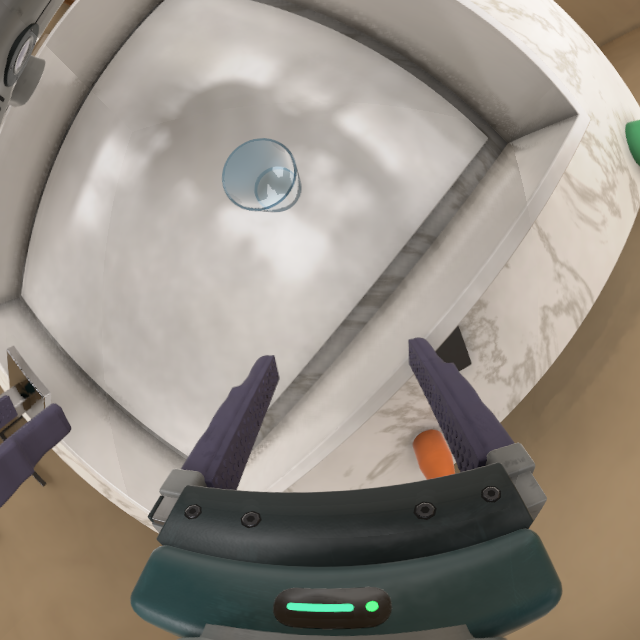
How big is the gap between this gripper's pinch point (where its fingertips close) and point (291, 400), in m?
0.21

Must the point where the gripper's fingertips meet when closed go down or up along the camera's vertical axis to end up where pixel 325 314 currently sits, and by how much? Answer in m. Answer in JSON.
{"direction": "up", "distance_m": 0.030}

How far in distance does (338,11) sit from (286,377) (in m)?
0.46

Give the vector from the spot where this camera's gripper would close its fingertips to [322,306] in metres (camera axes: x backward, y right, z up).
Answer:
(-0.135, -0.011, 0.039)

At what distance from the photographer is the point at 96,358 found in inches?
13.47

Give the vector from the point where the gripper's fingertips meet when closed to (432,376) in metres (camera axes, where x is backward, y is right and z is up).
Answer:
(0.052, 0.036, -0.001)

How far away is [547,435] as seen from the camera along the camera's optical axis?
1.146 ft

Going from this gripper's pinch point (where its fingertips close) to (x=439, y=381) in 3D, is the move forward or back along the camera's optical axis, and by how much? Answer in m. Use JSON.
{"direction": "back", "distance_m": 0.057}

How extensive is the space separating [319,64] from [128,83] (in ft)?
0.87

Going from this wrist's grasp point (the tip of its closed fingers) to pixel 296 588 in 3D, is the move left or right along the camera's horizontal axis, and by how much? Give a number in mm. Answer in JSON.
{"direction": "left", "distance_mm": 17}

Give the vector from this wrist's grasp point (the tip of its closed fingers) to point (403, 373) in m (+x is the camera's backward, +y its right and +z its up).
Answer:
(-0.025, 0.046, -0.014)

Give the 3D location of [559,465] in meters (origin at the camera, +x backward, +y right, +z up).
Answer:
(-0.291, 0.393, -0.239)

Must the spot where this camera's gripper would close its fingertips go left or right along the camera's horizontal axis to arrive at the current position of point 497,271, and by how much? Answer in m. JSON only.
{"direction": "right", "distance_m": 0.111}

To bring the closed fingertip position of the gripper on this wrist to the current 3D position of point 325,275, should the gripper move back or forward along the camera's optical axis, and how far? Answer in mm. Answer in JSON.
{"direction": "forward", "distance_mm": 125}

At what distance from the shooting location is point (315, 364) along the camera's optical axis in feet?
1.10

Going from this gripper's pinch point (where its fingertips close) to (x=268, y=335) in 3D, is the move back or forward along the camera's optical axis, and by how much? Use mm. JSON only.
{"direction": "forward", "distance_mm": 148}

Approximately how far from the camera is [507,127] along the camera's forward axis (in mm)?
213

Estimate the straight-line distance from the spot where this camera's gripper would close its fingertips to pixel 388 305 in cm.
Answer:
14.2

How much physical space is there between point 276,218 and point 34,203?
0.47m

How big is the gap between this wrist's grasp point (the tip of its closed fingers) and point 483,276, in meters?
0.11
